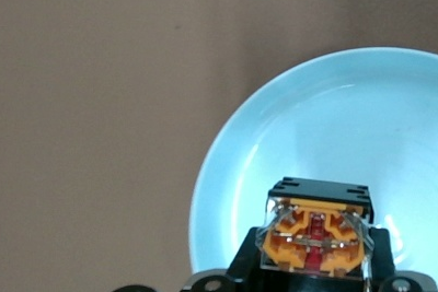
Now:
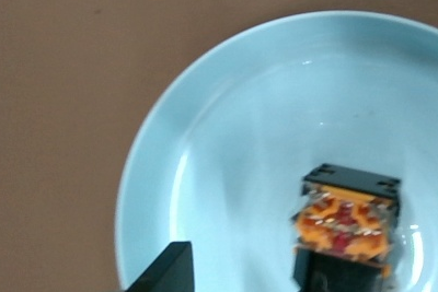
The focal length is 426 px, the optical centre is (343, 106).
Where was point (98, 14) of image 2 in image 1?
[179, 29]
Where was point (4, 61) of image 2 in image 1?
[88, 63]
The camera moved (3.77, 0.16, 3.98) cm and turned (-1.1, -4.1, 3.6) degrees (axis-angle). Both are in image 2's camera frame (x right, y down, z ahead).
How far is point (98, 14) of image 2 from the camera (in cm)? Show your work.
In image 1: (179, 29)
Lens distortion: small
Corrected for the turn = (179, 29) rotated by (1.1, 4.1, -3.6) degrees = (208, 32)
Parallax in x = 208 - 98 = 110 px
Pixels from centre = 208 - 343 = -135 px
Depth = (focal length * move right - pixels from centre * move ahead) / parallax = (426 * 3.77 - (-135) * 3.98) / 110 = (1606.02 - (-537.3)) / 110 = 2143.32 / 110 = 19.5 cm
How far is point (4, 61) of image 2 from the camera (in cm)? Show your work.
In image 1: (88, 63)
Lens distortion: small
Corrected for the turn = (88, 63) rotated by (1.1, 4.1, -3.6) degrees = (125, 71)
Parallax in x = 125 - 4 = 121 px
Pixels from centre = 125 - 343 = -218 px
Depth = (focal length * move right - pixels from centre * move ahead) / parallax = (426 * 3.77 - (-218) * 3.98) / 121 = (1606.02 - (-867.64)) / 121 = 2473.66 / 121 = 20.4 cm
